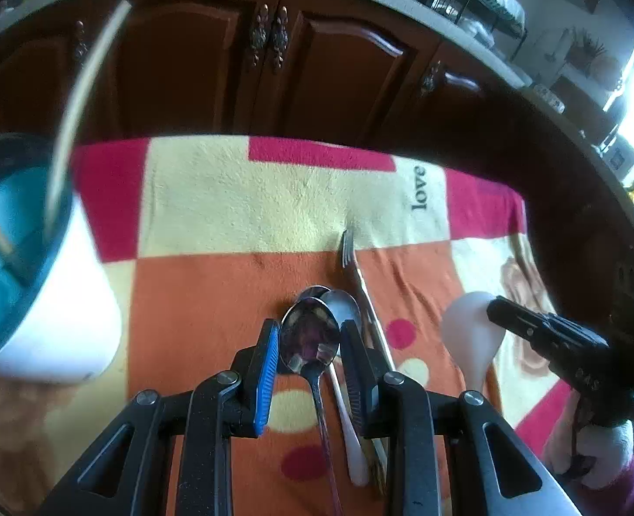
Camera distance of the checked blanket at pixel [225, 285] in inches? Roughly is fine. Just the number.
8

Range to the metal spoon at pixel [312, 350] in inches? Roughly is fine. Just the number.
5

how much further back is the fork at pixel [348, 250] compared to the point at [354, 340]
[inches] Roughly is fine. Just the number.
6

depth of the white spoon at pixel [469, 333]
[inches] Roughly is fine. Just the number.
7

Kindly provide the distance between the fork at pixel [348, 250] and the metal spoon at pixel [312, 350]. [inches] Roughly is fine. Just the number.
6

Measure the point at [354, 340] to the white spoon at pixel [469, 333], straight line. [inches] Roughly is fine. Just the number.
5

